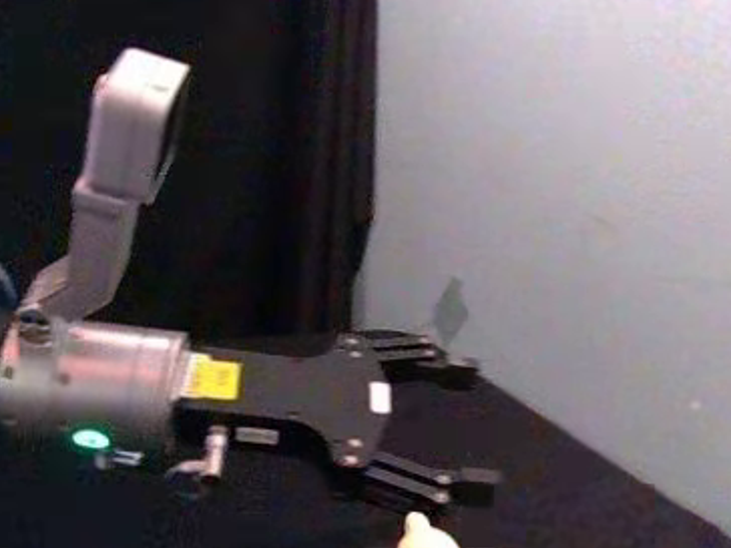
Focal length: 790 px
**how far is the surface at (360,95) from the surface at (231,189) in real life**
19.9 centimetres.

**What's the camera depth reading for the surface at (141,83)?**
27.1 centimetres.

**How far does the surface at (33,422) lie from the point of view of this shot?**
34.5 centimetres.

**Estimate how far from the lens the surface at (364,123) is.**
99.6 centimetres.

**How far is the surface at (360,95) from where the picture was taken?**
98.9 centimetres.

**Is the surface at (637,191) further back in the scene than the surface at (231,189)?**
Nope.

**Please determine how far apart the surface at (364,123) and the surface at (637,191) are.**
46.2 centimetres.

